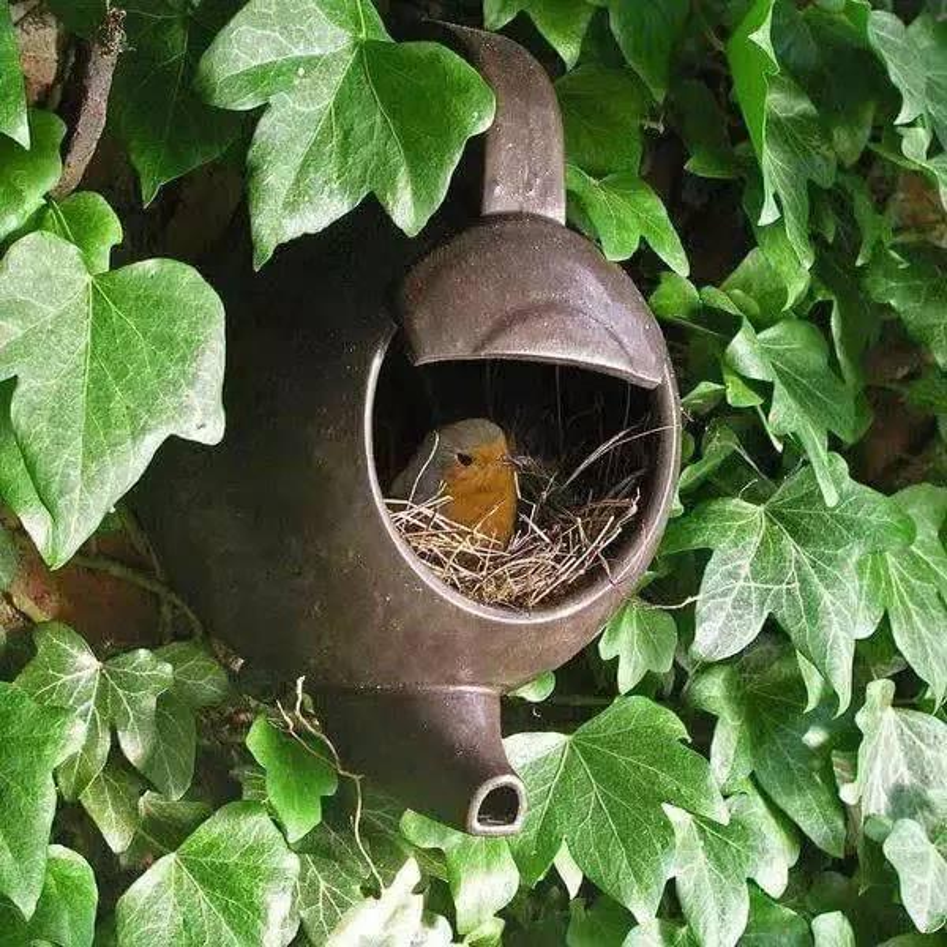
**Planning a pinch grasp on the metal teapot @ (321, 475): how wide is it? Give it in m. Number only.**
0.176

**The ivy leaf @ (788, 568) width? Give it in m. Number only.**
0.093

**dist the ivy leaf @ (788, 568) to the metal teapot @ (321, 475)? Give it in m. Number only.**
0.250

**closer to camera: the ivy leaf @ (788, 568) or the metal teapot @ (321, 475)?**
metal teapot

